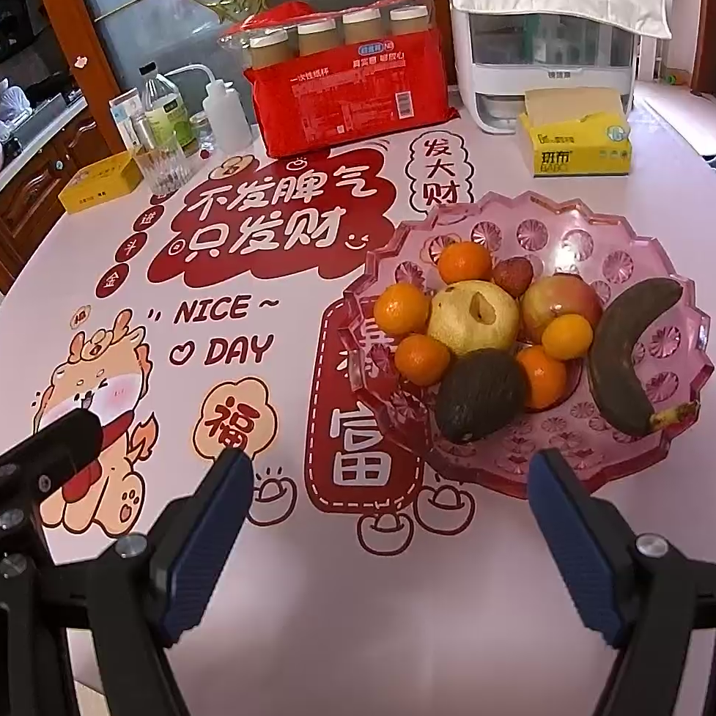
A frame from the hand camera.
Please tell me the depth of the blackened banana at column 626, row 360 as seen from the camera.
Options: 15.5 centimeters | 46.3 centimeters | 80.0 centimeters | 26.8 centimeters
26.8 centimeters
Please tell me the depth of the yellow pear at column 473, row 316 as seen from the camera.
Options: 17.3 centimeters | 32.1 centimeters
32.1 centimeters
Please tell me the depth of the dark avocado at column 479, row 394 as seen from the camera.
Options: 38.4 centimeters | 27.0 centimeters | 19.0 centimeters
27.0 centimeters
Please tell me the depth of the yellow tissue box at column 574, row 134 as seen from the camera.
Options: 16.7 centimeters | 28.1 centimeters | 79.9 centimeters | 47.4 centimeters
47.4 centimeters
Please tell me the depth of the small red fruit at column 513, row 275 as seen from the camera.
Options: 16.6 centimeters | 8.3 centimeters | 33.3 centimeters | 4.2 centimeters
33.3 centimeters
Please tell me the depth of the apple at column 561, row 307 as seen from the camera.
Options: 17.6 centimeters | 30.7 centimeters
30.7 centimeters
